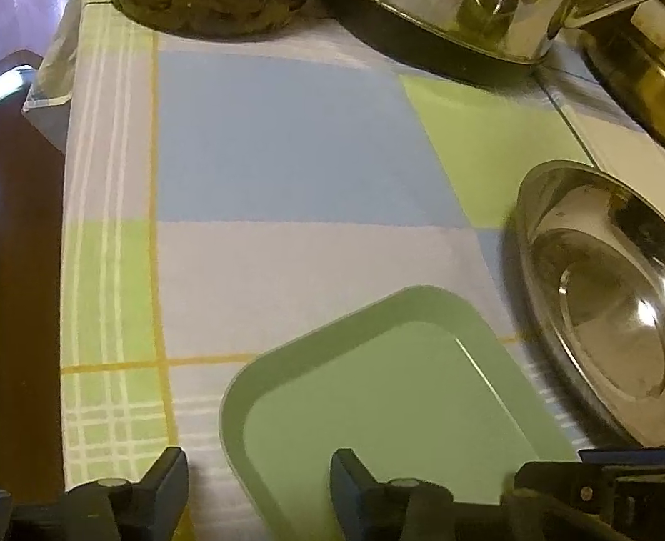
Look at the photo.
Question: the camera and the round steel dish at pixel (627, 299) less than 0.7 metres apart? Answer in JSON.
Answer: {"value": true}

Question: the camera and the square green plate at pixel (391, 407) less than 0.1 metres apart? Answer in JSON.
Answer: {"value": false}

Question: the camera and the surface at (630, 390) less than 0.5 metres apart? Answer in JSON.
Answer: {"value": true}

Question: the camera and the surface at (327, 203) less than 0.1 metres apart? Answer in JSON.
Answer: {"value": false}

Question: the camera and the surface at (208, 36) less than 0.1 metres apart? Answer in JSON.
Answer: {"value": false}

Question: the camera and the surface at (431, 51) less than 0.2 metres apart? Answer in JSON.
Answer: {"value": false}

